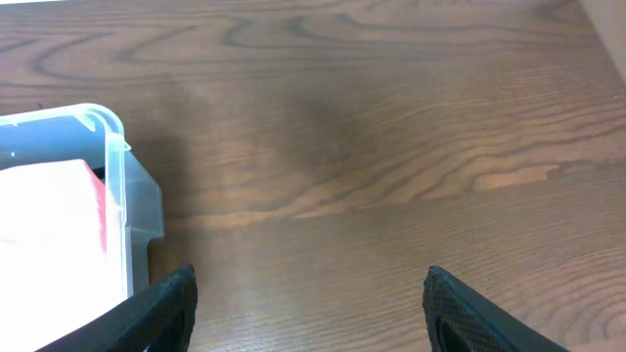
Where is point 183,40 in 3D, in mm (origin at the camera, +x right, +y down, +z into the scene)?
(-173, -183, 430)

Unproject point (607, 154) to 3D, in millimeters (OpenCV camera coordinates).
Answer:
(393, -27, 415)

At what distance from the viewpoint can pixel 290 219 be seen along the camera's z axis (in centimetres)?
36.1

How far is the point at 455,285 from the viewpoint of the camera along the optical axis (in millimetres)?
78

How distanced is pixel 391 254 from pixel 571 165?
0.890ft

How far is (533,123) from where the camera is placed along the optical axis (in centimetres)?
42.3

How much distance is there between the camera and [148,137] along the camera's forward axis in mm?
382

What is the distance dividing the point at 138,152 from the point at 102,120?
13.9 cm

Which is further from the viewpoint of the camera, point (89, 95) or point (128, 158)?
point (89, 95)

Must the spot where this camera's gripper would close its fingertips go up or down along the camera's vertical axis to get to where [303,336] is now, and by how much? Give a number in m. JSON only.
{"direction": "down", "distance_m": 0.131}

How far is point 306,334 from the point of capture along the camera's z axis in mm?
323

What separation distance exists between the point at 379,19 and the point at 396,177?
0.245 m

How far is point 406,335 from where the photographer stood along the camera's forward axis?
0.329 metres

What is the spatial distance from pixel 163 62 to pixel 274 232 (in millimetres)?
270

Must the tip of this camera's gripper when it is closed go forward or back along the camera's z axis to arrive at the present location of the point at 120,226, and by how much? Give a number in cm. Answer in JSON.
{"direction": "forward", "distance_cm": 12.5}

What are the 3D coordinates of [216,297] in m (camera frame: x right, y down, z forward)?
(-0.097, 0.128, 0.329)

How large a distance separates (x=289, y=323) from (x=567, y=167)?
39.7 cm

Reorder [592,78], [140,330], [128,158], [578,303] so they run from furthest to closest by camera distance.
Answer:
[592,78], [578,303], [128,158], [140,330]

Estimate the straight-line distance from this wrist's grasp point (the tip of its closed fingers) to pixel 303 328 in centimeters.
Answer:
26.1

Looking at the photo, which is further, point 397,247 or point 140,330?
point 397,247

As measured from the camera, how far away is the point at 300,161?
384mm

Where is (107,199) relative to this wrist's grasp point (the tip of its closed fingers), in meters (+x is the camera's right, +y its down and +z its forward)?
(-0.143, -0.017, 0.128)

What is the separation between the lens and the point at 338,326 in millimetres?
328

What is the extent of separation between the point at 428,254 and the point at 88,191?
0.332 metres

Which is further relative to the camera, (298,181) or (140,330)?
(298,181)

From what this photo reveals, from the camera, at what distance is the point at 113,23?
43.1 cm

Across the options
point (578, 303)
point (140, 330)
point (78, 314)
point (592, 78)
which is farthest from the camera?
point (592, 78)
